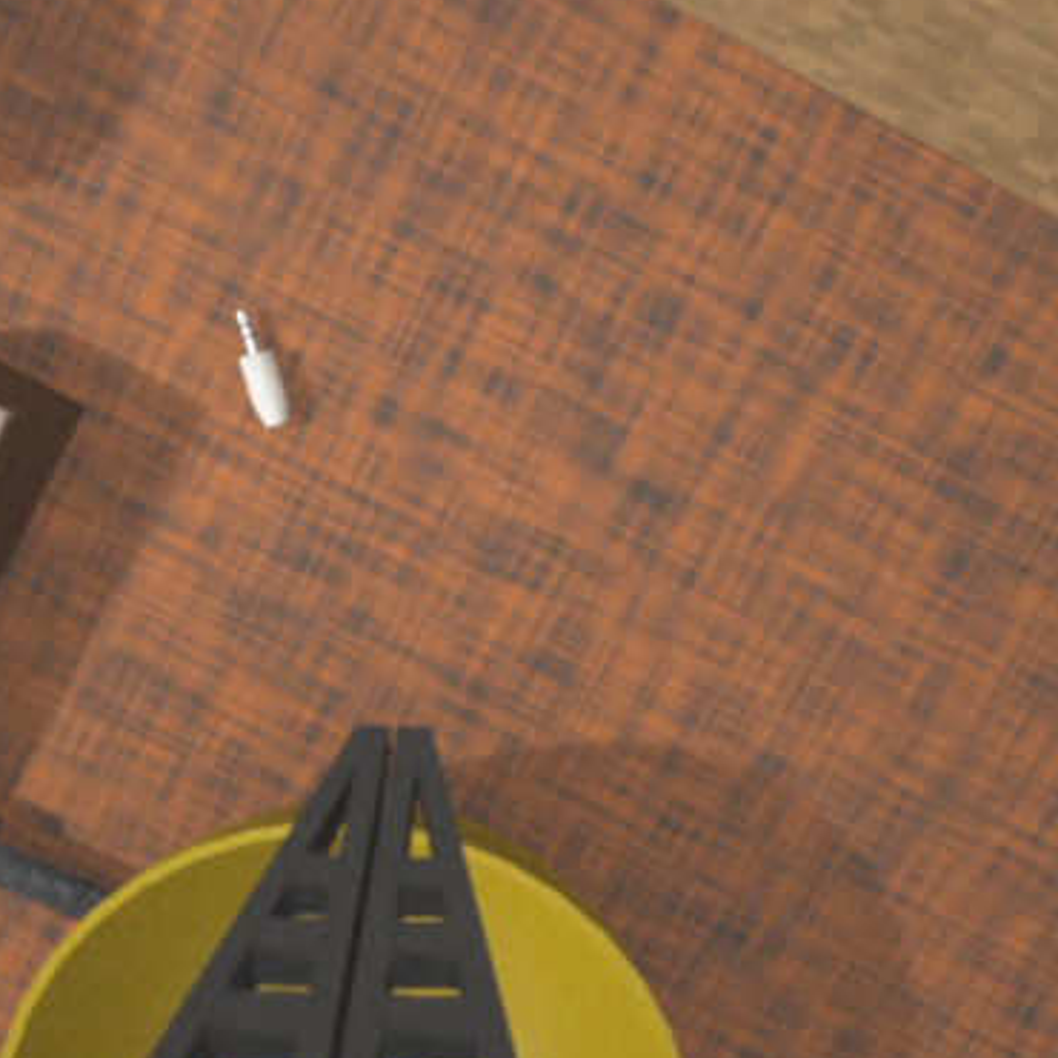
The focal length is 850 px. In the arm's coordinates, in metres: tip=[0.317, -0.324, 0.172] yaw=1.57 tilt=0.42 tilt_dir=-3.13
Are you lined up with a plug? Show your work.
Plug: at (261, 376)
Spot straight below the gripper: (463, 522)
Error right in the picture ≈ -0.061 m
Error up in the picture ≈ 0.044 m
Picture right, in the arm's axes = (cos(yaw), sin(yaw)) = (cos(1.57), sin(1.57)) = (0.001, 1.000)
Picture up, in the arm's axes = (-sin(yaw), cos(yaw)) = (-1.000, 0.001)
Move = error right * picture right + error up * picture up = -0.061 * (0.001, 1.000) + 0.044 * (-1.000, 0.001) = (-0.044, -0.061) m
Goal = tip + move = (0.317, -0.324) + (-0.044, -0.061) = (0.273, -0.385) m
Distance to move = sqrt((-0.044)^2 + (-0.061)^2) = 0.075 m
Lined up (within 0.02 m)? 0.075 >= 0.02, so no
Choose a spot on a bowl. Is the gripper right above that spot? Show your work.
Bowl: at (181, 919)
Spot straight below the gripper: (463, 522)
Error right in the picture ≈ -0.081 m
Error up in the picture ≈ -0.119 m
Picture right, in the arm's axes = (cos(yaw), sin(yaw)) = (cos(1.57), sin(1.57)) = (0.001, 1.000)
Picture up, in the arm's axes = (-sin(yaw), cos(yaw)) = (-1.000, 0.001)
Move = error right * picture right + error up * picture up = -0.081 * (0.001, 1.000) + (-0.119) * (-1.000, 0.001) = (0.119, -0.081) m
Goal = tip + move = (0.317, -0.324) + (0.119, -0.081) = (0.436, -0.405) m
Distance to move = sqrt(0.119^2 + (-0.081)^2) = 0.144 m
Lined up (within 0.02 m)? 0.144 >= 0.02, so no
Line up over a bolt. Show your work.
Bolt: at (4, 864)
Spot straight below the gripper: (463, 522)
Error right in the picture ≈ -0.139 m
Error up in the picture ≈ -0.109 m
Picture right, in the arm's axes = (cos(yaw), sin(yaw)) = (cos(1.57), sin(1.57)) = (0.001, 1.000)
Picture up, in the arm's axes = (-sin(yaw), cos(yaw)) = (-1.000, 0.001)
Move = error right * picture right + error up * picture up = -0.139 * (0.001, 1.000) + (-0.109) * (-1.000, 0.001) = (0.109, -0.139) m
Goal = tip + move = (0.317, -0.324) + (0.109, -0.139) = (0.426, -0.463) m
Distance to move = sqrt(0.109^2 + (-0.139)^2) = 0.177 m
Lined up to begin with (within 0.02 m)? 0.177 >= 0.02, so no
